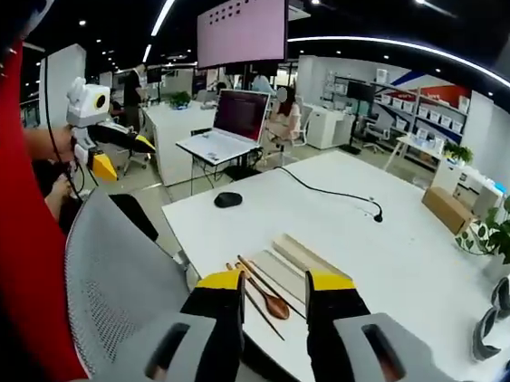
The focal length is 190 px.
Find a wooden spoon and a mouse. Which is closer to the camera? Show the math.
Wooden spoon: at (276, 307), depth ≈ 34.3 cm
Mouse: at (226, 200), depth ≈ 64.4 cm
Compare the depths: 34.3 < 64.4
Answer: wooden spoon
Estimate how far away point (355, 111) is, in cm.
413.3
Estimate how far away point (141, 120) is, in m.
3.018
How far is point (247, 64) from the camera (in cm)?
69.8
